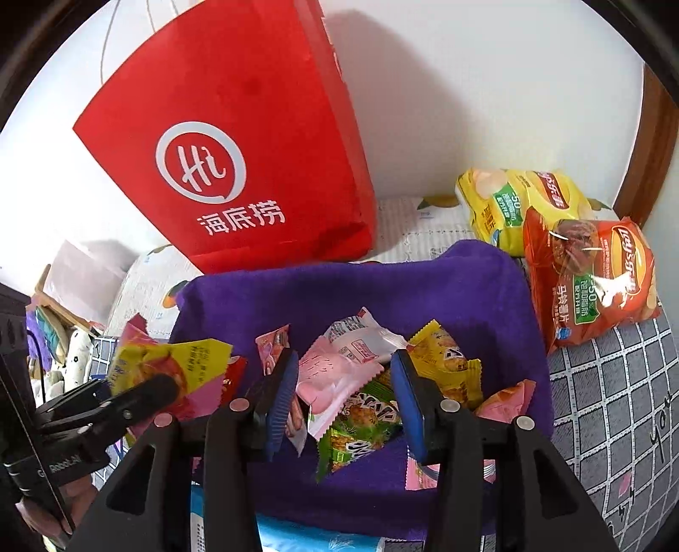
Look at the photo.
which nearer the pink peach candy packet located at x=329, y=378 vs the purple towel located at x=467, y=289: The pink peach candy packet.
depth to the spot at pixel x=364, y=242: 250 millimeters.
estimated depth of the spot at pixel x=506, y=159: 261 millimeters.
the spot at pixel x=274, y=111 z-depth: 133 millimeters.
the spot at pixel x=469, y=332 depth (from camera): 198 millimeters.
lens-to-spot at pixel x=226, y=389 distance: 214 millimeters.
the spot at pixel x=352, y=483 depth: 159 millimeters.
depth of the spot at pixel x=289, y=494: 160 millimeters.
